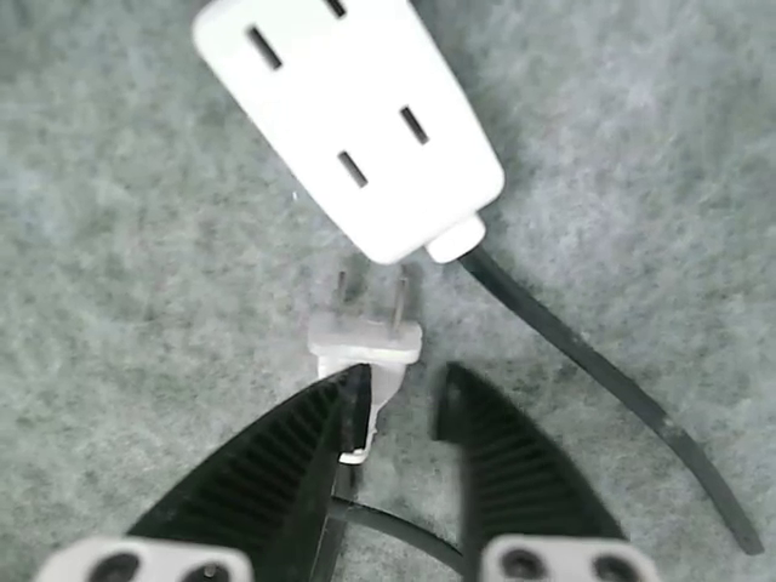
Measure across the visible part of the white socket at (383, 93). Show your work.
Physical span ≈ 2.8 cm
Endpoints: (288, 167), (438, 51)
Apparent span = √((438 − 288)² + (167 − 51)²) = 190 px
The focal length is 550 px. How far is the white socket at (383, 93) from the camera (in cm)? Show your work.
Depth = focal length × physical span ÷ apparent span = 550 × 2.8 ÷ 190 = 8.1 cm
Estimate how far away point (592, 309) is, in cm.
11.5
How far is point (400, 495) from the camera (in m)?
0.140
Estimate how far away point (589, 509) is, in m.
0.085
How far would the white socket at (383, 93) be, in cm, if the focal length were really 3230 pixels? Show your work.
Depth = focal length × physical span ÷ apparent span = 3230 × 2.8 ÷ 190 = 47.6 cm
